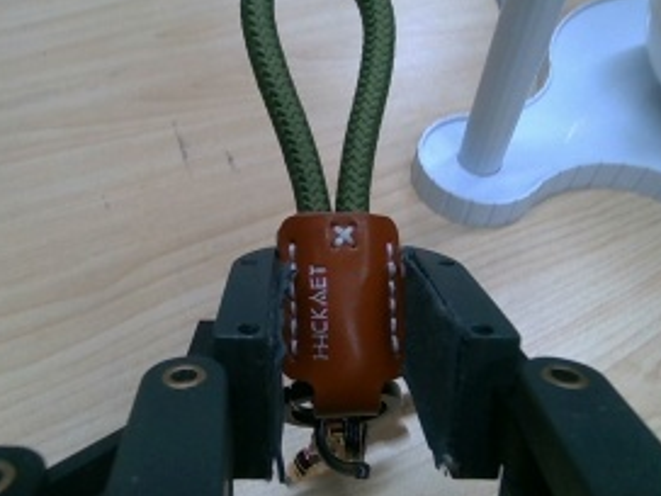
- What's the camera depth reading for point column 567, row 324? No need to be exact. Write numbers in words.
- two hundred eighteen millimetres
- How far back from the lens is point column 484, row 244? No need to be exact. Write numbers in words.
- two hundred forty millimetres
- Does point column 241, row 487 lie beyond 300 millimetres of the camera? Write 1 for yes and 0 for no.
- 0
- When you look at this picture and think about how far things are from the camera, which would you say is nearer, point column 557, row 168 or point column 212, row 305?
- point column 212, row 305
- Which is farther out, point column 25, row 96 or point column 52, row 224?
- point column 25, row 96
